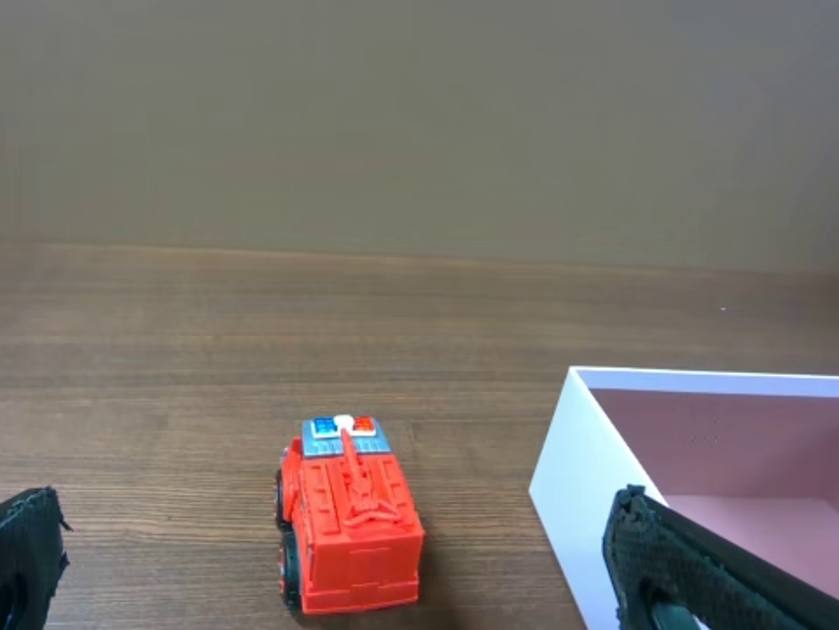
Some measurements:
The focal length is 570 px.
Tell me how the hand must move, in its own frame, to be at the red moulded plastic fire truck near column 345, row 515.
0.4 cm to the right, 10.4 cm down and 10.3 cm forward
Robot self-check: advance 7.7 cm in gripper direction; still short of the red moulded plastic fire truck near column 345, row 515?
yes
